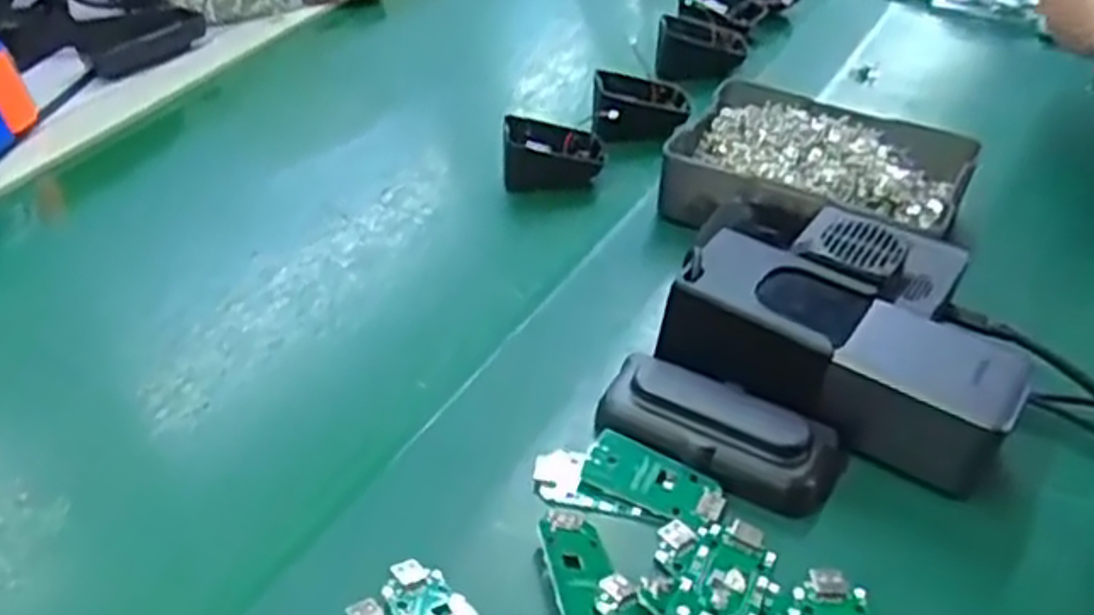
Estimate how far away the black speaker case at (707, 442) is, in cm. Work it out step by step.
Opposite edges: (608, 386), (835, 487)
Physical size ≈ 11.6 cm
Apparent size = √((835 − 608)² + (487 − 386)²) = 248 px
Focal length ≈ 980 px
Depth = focal length × physical size ÷ apparent size = 980 × 11.6 ÷ 248 = 45.8 cm
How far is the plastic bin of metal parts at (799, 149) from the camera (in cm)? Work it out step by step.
Opposite edges: (663, 151), (977, 163)
Physical size ≈ 18.9 cm
Apparent size = √((977 − 663)² + (163 − 151)²) = 314 px
Depth = focal length × physical size ÷ apparent size = 980 × 18.9 ÷ 314 = 59.0 cm
